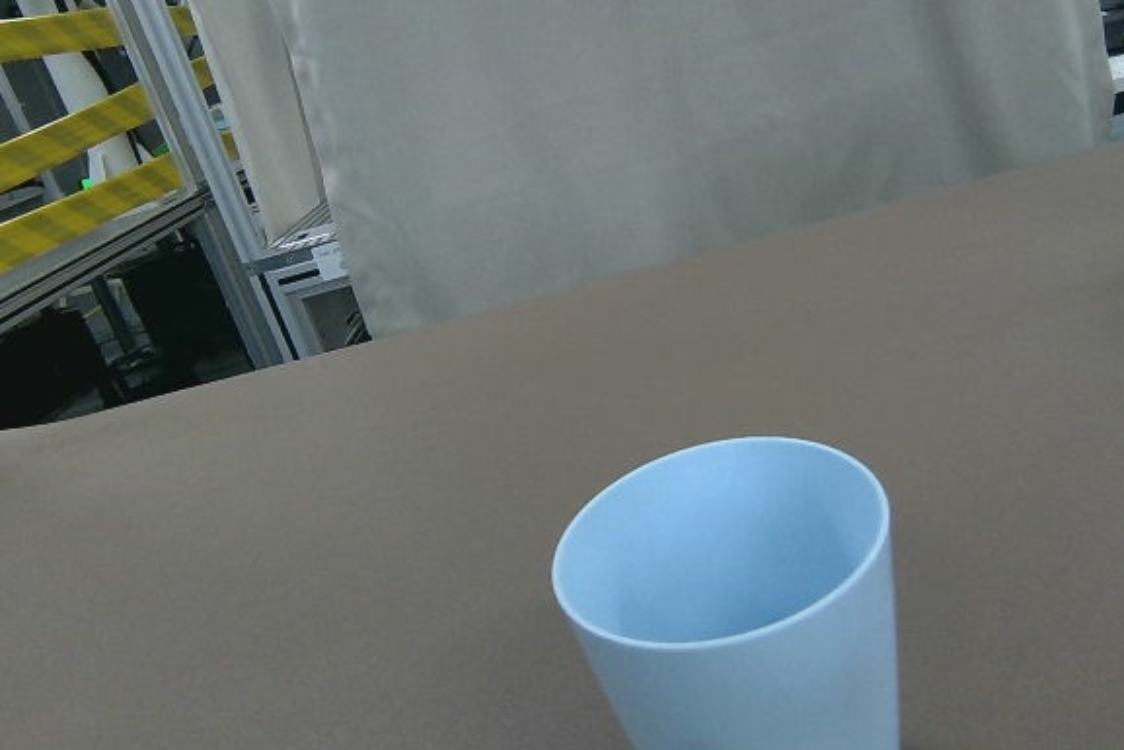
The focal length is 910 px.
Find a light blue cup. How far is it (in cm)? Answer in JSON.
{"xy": [725, 575], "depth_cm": 24.4}
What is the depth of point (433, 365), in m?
0.600
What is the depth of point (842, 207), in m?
1.259
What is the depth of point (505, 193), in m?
1.238
